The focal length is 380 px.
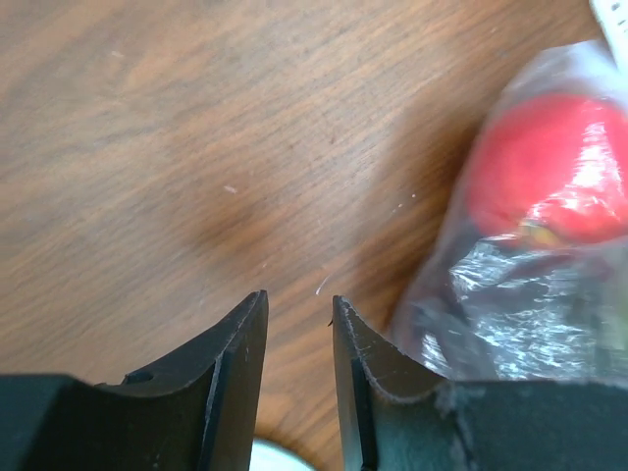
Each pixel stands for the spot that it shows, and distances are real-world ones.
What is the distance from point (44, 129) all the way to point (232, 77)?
89 mm

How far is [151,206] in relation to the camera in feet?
0.630

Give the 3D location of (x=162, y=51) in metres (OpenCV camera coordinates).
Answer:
(-0.073, -0.087, 0.176)

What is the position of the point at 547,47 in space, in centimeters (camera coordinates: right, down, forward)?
(13.3, -11.2, 22.1)

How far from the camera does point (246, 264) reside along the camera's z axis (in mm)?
211

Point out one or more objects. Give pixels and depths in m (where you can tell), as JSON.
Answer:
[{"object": "red fruit", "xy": [549, 167], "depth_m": 0.172}, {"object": "bag", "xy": [510, 314]}]

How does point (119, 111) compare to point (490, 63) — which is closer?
point (119, 111)

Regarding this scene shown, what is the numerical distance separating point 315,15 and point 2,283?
20.2 cm

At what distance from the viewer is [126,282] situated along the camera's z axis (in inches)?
7.80

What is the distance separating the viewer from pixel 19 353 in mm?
194

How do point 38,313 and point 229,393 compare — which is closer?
point 229,393

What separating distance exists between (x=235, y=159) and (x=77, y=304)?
111mm

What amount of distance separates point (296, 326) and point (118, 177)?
0.125m

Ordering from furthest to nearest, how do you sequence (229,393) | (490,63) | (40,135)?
(490,63)
(40,135)
(229,393)

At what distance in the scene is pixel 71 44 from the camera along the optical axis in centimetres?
16.7

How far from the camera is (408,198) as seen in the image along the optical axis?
225 millimetres

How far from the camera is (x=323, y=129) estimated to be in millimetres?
203

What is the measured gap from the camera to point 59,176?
0.587 feet
